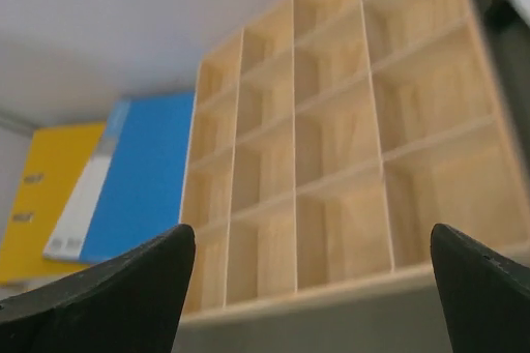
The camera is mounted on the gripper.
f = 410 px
**How should I move, left or right, to get my gripper in line with the wooden tray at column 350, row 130?**
right

**Along the gripper's forward direction, how far do the fingertips have left to the wooden tray, in inches? Round it. Digits only.**
11

